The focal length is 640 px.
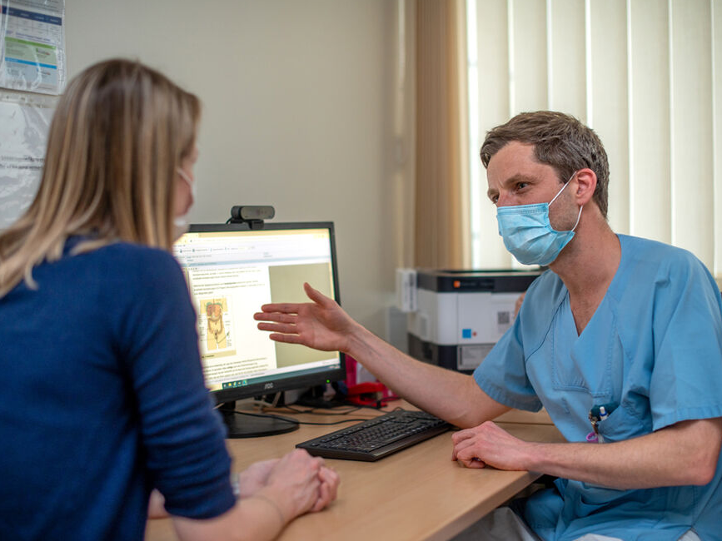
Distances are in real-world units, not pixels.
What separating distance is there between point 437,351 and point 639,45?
1294 millimetres

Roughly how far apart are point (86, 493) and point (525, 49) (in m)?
2.17

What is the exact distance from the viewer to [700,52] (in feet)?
7.00

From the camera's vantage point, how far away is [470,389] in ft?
4.88

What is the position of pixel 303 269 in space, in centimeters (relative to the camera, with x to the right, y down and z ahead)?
(-14, 0, 161)

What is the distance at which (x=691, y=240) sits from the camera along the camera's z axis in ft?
7.08

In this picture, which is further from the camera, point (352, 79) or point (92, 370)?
point (352, 79)

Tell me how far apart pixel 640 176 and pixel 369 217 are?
96 centimetres

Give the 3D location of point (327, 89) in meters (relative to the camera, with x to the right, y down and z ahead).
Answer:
(-0.11, -0.60, 2.12)

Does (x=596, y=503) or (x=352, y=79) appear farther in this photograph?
(x=352, y=79)

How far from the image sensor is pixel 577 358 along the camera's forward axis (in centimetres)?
127

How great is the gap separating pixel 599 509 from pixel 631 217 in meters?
1.28

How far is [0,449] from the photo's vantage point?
0.66m

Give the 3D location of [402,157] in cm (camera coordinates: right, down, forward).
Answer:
(16, -43, 245)

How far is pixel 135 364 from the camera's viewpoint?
683 mm

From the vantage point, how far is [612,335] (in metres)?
1.23

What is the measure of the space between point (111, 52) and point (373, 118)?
104cm

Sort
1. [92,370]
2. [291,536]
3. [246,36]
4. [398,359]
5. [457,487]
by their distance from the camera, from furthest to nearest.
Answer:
[246,36], [398,359], [457,487], [291,536], [92,370]

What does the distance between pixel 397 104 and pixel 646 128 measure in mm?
896

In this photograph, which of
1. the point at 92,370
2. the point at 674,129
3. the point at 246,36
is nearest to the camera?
the point at 92,370

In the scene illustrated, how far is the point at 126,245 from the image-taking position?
70 centimetres

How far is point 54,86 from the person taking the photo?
1372 millimetres

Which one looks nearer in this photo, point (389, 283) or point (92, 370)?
point (92, 370)
